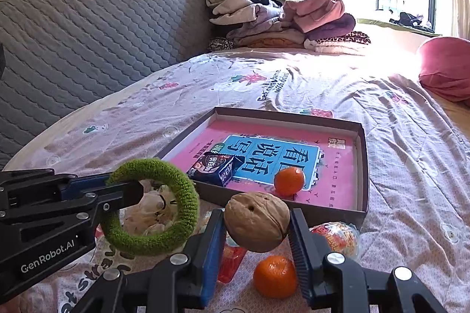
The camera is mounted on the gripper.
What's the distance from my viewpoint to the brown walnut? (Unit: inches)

4.0 in.

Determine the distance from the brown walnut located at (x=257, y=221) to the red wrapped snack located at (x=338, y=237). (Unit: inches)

4.1 in

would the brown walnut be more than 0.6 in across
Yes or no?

Yes

